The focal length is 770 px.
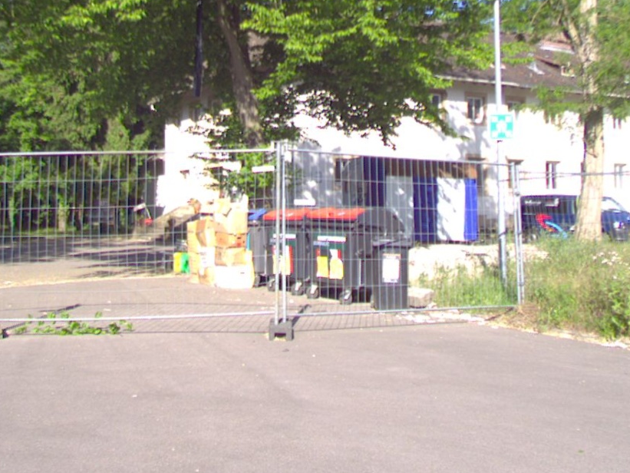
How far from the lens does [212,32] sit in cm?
1716

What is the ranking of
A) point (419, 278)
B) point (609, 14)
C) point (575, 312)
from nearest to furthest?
point (575, 312)
point (419, 278)
point (609, 14)

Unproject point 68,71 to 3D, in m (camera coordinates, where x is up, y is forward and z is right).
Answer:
(3.76, 17.38, -5.77)

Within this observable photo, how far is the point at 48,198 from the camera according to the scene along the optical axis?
4235 centimetres

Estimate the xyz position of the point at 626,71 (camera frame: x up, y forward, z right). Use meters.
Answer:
(3.78, 18.17, 7.27)

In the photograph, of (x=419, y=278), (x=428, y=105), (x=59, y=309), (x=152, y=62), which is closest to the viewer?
(x=59, y=309)

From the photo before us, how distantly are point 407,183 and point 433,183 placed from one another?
3.14 feet

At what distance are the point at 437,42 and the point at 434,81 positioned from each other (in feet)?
9.07

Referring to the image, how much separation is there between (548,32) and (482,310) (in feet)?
34.1

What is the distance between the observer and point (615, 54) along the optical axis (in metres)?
18.6

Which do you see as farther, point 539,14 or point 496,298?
point 539,14

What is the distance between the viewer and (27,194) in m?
53.8

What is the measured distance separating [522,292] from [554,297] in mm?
831

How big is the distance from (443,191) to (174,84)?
8.76 metres

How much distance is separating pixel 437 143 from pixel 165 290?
2569 centimetres

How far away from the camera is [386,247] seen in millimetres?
10890

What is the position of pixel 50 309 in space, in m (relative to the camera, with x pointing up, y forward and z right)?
(-1.03, 10.98, -3.85)

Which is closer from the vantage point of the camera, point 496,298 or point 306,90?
point 496,298

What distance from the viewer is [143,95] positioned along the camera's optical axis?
57.6 ft

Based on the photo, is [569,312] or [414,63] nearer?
[569,312]

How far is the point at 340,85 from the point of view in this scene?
50.5 feet

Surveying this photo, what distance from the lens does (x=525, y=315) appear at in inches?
391

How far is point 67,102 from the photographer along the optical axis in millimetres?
39100
